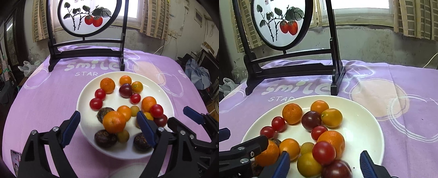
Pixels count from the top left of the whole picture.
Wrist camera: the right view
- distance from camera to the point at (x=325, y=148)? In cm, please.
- Seen from the camera, the point at (x=325, y=148) lies at a depth of 15.5 centimeters.
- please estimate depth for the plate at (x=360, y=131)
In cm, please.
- The estimated depth of the plate at (x=360, y=131) from the camera is 23.8 centimeters.
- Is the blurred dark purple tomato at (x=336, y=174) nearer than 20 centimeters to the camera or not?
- yes
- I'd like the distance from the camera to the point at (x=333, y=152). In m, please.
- The point at (x=333, y=152) appears at a camera distance of 0.157 meters.
